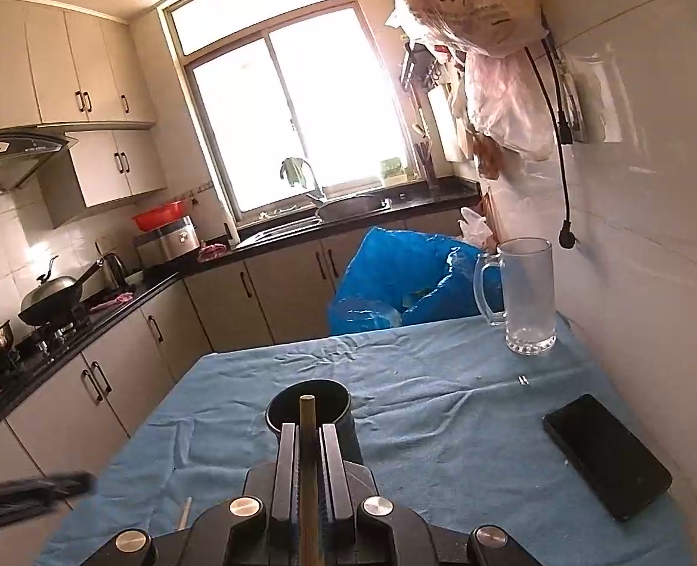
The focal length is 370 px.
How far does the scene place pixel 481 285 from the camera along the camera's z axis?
522 millimetres

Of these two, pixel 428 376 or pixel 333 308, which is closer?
pixel 428 376

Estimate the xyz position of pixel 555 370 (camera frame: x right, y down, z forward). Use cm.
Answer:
(28.0, 10.4, 42.2)

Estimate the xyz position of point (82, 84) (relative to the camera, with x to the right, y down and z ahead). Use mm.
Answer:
(-1284, -1104, 1307)

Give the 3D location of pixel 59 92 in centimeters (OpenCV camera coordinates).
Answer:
(-128.7, -98.7, 115.5)

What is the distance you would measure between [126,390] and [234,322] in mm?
682

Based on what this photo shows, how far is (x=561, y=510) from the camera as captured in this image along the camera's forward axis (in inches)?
9.31

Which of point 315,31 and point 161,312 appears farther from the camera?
point 315,31

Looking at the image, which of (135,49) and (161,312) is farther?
(135,49)

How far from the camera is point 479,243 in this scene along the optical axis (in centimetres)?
122.9

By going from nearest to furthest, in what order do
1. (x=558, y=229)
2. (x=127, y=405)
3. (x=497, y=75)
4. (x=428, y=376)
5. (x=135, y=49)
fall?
(x=428, y=376)
(x=497, y=75)
(x=558, y=229)
(x=127, y=405)
(x=135, y=49)

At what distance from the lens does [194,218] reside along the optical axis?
2140mm

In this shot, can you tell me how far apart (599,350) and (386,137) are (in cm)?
171.5

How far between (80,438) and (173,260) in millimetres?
1017

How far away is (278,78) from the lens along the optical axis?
1919mm

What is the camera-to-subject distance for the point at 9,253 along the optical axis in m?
1.144

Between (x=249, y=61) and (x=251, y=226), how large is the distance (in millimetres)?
1069

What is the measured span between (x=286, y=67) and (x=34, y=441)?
219.8cm

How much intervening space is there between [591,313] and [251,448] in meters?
0.657

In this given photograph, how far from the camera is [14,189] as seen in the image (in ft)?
3.903

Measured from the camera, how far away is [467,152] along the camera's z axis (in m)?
1.004

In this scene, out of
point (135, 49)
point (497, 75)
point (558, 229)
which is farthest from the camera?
point (135, 49)

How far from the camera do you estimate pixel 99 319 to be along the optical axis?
1.198m
